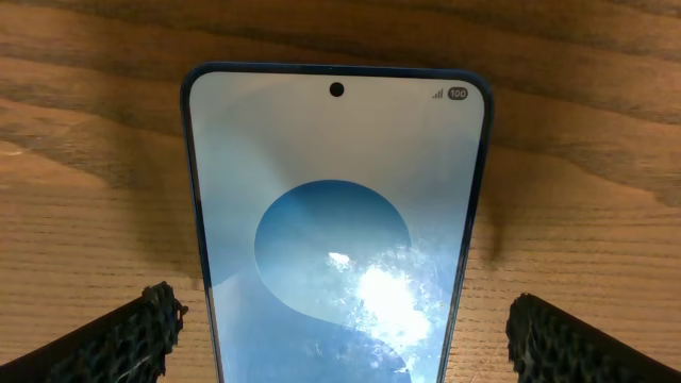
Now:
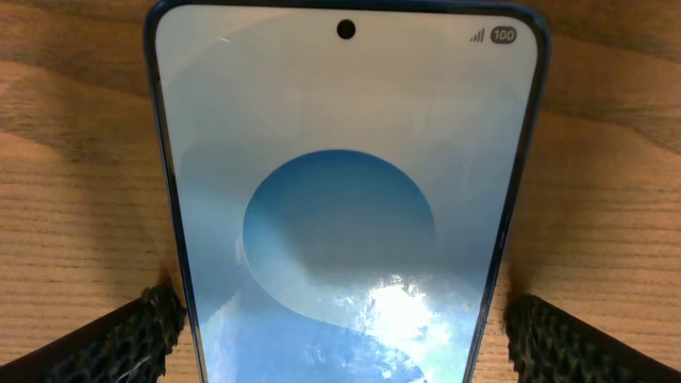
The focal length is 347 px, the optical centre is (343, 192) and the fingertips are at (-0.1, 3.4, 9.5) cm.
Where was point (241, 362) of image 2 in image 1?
[250, 355]
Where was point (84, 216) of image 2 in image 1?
[122, 232]
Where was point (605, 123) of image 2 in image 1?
[547, 156]
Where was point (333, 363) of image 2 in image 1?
[329, 355]
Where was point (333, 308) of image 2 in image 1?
[328, 308]
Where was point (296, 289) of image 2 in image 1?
[298, 292]
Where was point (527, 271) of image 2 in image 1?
[491, 276]
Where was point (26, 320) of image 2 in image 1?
[68, 320]
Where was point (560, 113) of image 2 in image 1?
[510, 148]
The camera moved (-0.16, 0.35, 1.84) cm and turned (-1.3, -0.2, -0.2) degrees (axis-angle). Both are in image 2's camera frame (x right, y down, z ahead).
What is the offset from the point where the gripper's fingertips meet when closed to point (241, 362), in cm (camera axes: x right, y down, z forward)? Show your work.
In image 1: (250, 355)
Lens distortion: small
With the camera's turn undone = (250, 355) rotated by (1.3, 0.2, 0.2) degrees = (252, 345)
Parallax in y = 345 - 362 = -17 px
Pixels from centre = 345 - 192 = 153 px
Depth = (focal length * move down - pixels from centre * move ahead) / parallax = (347 * 0.35 - 153 * 1.84) / (-17) = (121.45 - 281.52) / (-17) = -160.07 / (-17) = 9.4 cm
Right of the camera = (x - centre x) * depth / focal length = (241 - 343) * 9.4 / 347 = -2.8 cm
Down from the camera = (y - centre y) * depth / focal length = (362 - 192) * 9.4 / 347 = 4.6 cm
Offset = (right, down, depth) - fingertips = (-2.8, 4.6, 9.4) - (-0.1, 3.4, 9.5) = (-2.7, 1.2, -0.1) cm
Between the fingers? maybe
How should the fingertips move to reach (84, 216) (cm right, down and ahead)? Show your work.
In image 1: (122, 232)
Lens distortion: small
With the camera's turn undone = (122, 232) rotated by (1.3, 0.2, 0.2) degrees = (124, 223)
Parallax in x = 124 - 84 = 40 px
Pixels from centre = 124 - 343 = -219 px
Depth = (focal length * move right - pixels from centre * move ahead) / parallax = (347 * (-0.16) - (-219) * 1.84) / 40 = (-55.52 - (-402.96)) / 40 = 347.44 / 40 = 8.7 cm
Right of the camera = (x - centre x) * depth / focal length = (84 - 343) * 8.7 / 347 = -6.5 cm
Down from the camera = (y - centre y) * depth / focal length = (216 - 192) * 8.7 / 347 = 0.6 cm
Offset = (right, down, depth) - fingertips = (-6.5, 0.6, 8.7) - (-0.1, 3.4, 9.5) = (-6.4, -2.8, -0.8) cm
Between the fingers? no
